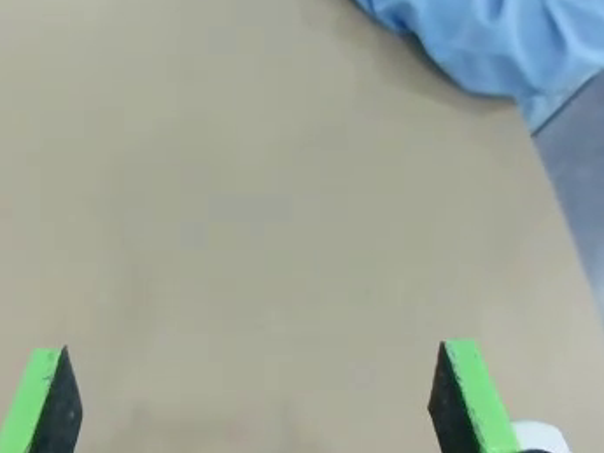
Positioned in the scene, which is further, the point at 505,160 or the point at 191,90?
the point at 505,160

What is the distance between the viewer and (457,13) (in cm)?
51.2

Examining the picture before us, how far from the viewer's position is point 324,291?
48.2 centimetres

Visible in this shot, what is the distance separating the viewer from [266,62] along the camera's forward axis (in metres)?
0.54

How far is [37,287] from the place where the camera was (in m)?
0.43

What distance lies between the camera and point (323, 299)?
0.48 metres

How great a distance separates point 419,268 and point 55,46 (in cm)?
35.7

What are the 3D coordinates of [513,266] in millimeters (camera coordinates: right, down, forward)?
(181, 36, 524)

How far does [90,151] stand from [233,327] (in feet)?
0.58

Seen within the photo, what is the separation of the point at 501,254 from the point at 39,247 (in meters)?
0.37

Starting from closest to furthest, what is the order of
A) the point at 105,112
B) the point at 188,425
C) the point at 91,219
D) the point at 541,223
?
the point at 188,425, the point at 91,219, the point at 105,112, the point at 541,223

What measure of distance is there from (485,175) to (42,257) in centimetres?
37.5

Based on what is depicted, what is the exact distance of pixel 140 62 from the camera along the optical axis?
1.678ft

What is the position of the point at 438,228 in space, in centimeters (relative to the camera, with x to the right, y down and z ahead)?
(11.3, 0.2, 52.1)

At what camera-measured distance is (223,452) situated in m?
0.43

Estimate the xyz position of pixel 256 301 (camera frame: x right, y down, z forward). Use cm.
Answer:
(-3.3, 5.6, 46.9)

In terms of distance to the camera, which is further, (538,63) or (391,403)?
(538,63)

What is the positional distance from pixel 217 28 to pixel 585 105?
157.5 cm

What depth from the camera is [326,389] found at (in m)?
0.46

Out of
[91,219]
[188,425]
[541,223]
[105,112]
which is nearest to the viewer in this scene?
[188,425]

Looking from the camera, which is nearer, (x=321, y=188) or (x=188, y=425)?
(x=188, y=425)

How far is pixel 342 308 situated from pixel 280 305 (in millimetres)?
47

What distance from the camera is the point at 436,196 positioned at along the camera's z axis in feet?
1.74
